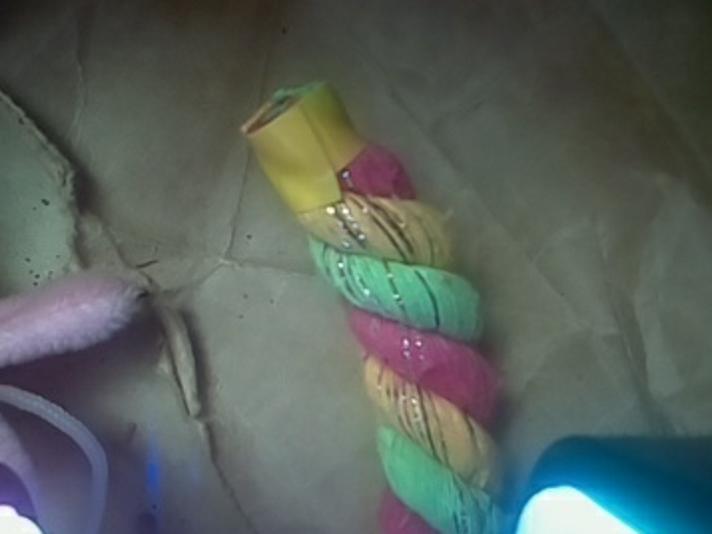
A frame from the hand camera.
In terms of distance to the camera, between the spot at pixel 288,244 and the spot at pixel 399,345 the larger belongs to the spot at pixel 288,244.
The camera's distance to the spot at pixel 200,409 comes out to 109 mm.
The spot at pixel 106,170 is at a depth of 116 mm.
Seen from the camera, the spot at pixel 146,22 lies at a depth of 123 mm.
